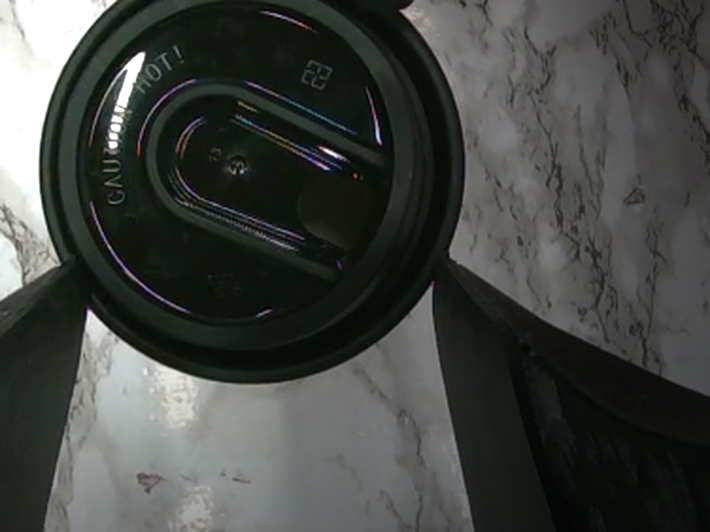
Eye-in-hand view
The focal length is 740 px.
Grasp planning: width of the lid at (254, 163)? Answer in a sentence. For the lid at (254, 163), the width is 0.086 m.
